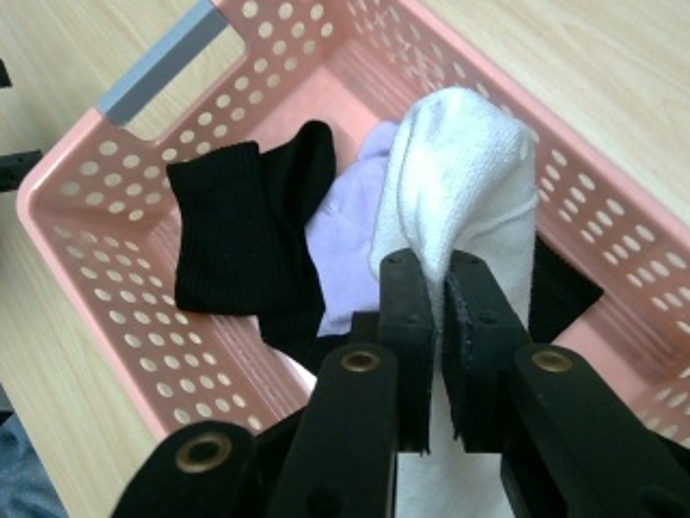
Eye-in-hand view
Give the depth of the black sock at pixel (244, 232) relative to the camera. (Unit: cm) 26.2
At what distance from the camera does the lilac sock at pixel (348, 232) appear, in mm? 262
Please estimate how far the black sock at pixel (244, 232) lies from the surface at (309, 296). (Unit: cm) 5.1
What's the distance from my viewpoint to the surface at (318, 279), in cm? 26.9
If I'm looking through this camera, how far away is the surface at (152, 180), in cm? 28.9
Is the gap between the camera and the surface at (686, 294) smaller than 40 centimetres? Yes
